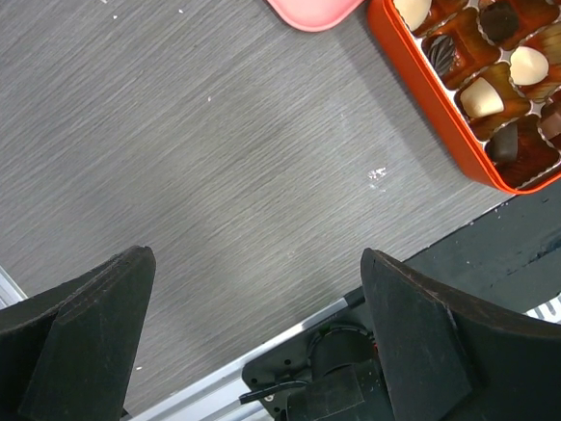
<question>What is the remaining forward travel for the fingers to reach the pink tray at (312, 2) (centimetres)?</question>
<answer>About 23.1 cm</answer>
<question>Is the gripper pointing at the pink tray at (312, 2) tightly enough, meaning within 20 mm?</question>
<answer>No</answer>
